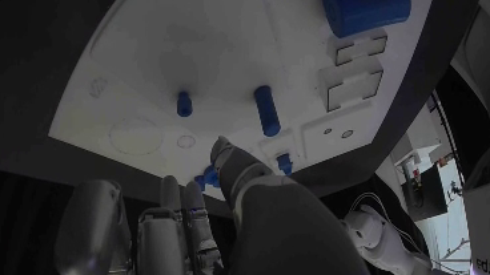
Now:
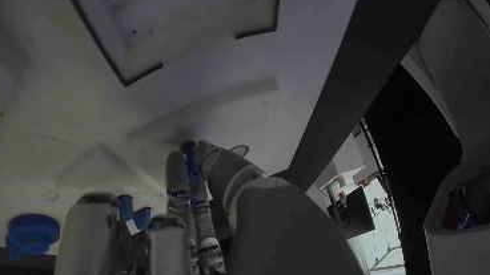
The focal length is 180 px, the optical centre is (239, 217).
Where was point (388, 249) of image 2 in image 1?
[461, 240]
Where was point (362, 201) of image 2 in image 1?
[437, 181]
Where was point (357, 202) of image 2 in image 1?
[431, 182]
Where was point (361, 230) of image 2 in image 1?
[434, 212]
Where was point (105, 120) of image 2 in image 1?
[301, 116]
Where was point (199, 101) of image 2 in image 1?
[338, 112]
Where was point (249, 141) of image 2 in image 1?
[353, 128]
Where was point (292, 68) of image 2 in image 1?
[377, 96]
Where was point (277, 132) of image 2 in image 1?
[367, 123]
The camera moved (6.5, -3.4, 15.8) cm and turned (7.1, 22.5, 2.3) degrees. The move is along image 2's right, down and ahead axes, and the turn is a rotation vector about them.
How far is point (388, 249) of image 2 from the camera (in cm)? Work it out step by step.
Same point in image 1: (461, 240)
Lens distortion: too large to triangulate
Depth ≈ 268.4 cm
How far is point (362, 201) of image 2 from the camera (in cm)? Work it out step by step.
Same point in image 1: (437, 181)
Lens distortion: too large to triangulate
Depth ≈ 143.7 cm
